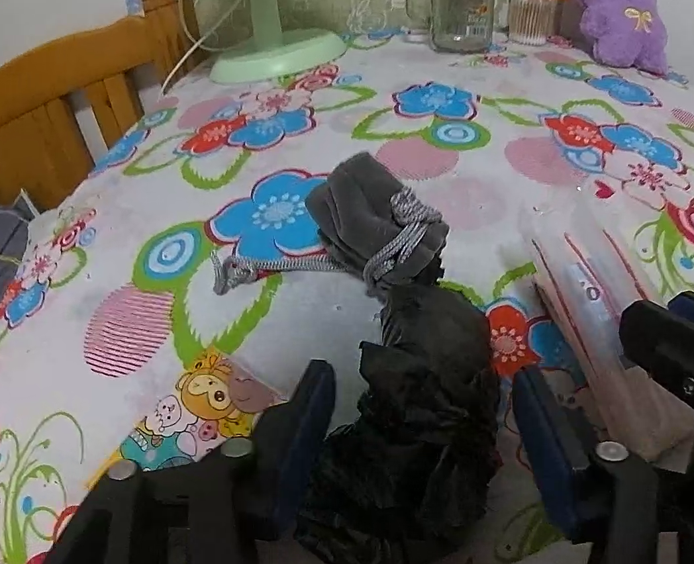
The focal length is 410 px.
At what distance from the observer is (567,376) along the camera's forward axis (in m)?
0.135

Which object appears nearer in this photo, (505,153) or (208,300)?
(208,300)

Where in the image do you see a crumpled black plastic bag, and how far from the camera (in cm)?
(424, 431), 10.2 cm

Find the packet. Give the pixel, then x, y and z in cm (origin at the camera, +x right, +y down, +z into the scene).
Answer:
(589, 332), at (7.8, 1.8, 11.5)

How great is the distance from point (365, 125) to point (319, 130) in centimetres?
3.6

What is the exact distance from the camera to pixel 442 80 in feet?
1.138

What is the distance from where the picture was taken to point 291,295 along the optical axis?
18.4 cm

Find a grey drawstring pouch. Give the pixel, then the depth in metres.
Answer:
[364, 216], 0.149 metres

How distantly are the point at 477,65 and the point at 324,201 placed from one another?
330mm

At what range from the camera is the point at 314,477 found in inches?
4.04

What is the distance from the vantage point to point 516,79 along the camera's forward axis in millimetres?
341

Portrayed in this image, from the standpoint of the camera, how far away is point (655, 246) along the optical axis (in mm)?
172

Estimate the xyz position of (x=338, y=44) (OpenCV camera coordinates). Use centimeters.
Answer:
(-2.2, -28.7, 43.8)

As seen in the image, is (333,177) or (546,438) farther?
(333,177)

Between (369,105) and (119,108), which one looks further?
(119,108)

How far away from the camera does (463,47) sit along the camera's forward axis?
1.310ft

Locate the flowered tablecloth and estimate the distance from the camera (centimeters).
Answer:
(106, 279), 21.2 centimeters

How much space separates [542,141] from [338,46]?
0.305m

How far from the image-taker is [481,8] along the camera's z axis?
0.364m

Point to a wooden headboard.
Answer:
(40, 120)

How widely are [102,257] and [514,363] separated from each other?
24.0 cm

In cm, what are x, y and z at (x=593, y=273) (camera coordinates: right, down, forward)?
(8.3, -0.2, 12.1)
